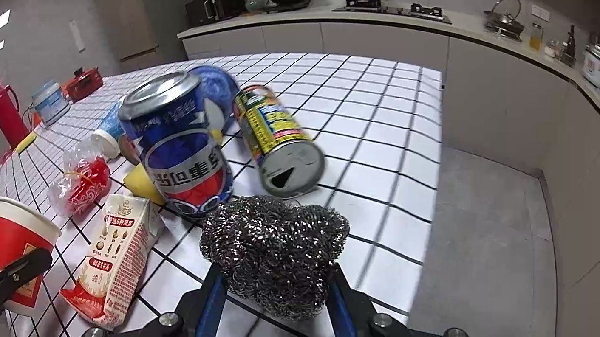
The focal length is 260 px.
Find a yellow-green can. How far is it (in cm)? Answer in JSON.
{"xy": [277, 139], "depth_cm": 18.4}
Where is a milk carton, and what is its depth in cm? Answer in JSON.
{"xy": [114, 257], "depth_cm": 16.4}
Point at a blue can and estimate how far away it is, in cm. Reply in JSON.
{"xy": [182, 151], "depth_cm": 16.1}
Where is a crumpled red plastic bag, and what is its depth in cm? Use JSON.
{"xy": [82, 181], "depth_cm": 24.1}
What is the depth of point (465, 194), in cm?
117.3
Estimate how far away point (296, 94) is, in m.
0.339
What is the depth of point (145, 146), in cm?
15.3
